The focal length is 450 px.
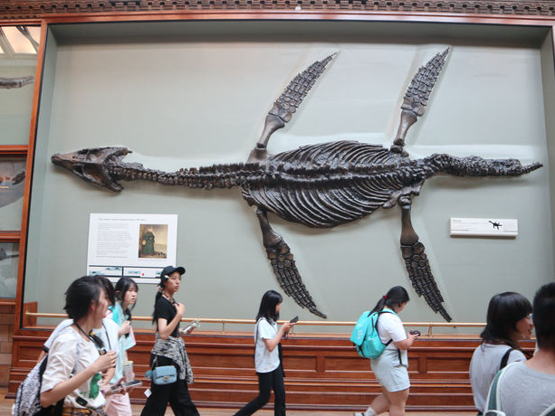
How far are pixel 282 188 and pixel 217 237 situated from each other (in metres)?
1.06

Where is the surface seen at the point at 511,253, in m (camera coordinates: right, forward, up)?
(3.02, 5.76, -0.59)

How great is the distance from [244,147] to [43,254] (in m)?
3.00

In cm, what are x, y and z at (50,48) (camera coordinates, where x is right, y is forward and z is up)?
(-310, 619, 218)

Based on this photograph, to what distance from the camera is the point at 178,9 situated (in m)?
6.03

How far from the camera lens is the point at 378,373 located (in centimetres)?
349

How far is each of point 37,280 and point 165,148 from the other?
7.84 feet

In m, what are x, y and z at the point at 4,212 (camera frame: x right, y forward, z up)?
(-3.64, 6.06, -0.07)

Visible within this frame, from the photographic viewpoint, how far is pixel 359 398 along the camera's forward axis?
201 inches

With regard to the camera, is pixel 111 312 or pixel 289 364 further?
pixel 289 364

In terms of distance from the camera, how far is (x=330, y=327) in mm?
5627

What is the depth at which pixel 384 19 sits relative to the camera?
5.85 m

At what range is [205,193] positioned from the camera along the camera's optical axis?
5972 millimetres

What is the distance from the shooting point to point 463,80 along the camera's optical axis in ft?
20.0

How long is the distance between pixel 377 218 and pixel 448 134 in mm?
1501

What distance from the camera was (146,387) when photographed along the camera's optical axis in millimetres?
5279

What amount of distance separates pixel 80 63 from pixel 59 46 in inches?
16.1

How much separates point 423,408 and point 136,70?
565cm

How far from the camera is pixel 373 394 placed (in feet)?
16.8

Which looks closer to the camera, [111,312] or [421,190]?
[111,312]

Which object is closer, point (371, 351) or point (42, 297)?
point (371, 351)
